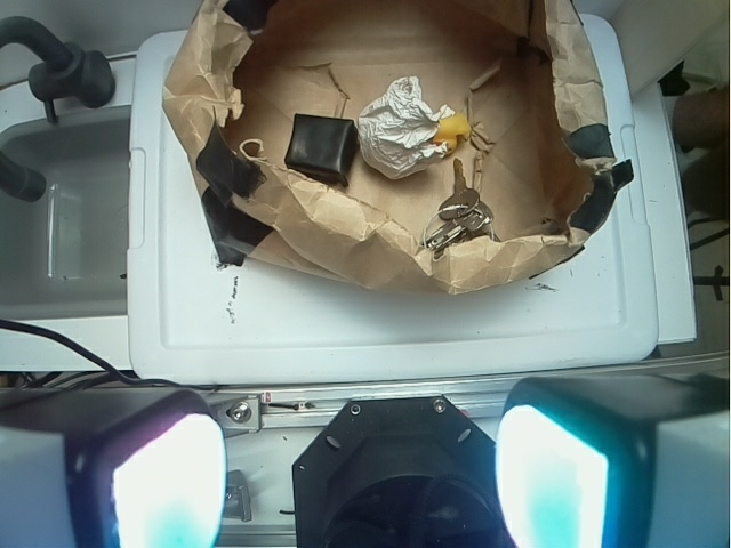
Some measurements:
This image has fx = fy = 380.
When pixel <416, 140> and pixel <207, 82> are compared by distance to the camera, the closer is pixel <207, 82>.
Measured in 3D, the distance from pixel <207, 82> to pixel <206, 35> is three centimetres.
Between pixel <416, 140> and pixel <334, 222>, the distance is ten centimetres.
